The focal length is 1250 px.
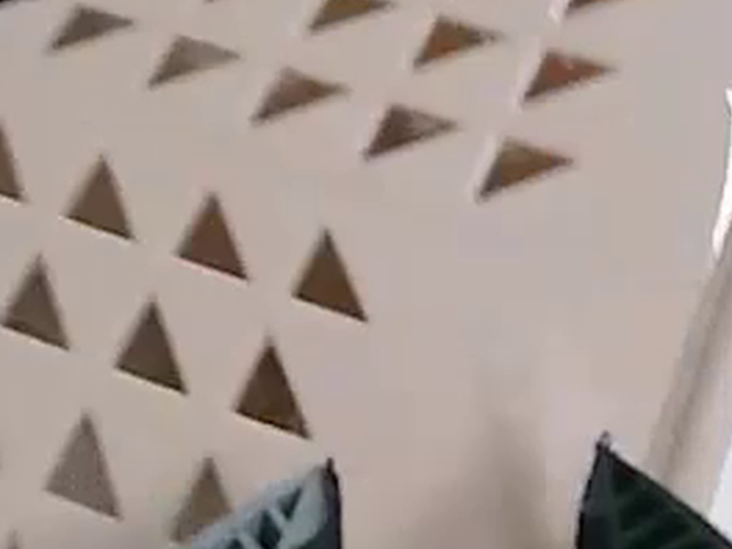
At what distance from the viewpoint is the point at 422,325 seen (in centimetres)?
16.9

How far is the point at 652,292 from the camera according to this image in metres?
0.171

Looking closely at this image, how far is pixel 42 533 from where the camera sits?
157 mm

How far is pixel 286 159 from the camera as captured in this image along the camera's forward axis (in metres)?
0.181

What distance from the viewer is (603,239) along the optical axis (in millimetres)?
174

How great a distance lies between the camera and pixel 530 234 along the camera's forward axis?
17.4cm

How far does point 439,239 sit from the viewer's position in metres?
0.174

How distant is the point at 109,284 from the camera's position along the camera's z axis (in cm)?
17.2

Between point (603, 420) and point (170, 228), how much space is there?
0.065m

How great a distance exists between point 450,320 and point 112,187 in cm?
5.2

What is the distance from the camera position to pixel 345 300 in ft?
0.562

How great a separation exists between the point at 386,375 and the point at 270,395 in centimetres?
1.6

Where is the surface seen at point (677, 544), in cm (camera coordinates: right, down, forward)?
(2.8, 2.4, 11.3)

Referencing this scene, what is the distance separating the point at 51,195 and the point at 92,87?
19 mm

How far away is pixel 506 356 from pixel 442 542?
1.04 inches

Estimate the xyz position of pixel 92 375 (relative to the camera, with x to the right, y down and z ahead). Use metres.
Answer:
(-0.036, 0.013, 0.166)

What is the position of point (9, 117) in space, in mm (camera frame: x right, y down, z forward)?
(-52, -23, 185)
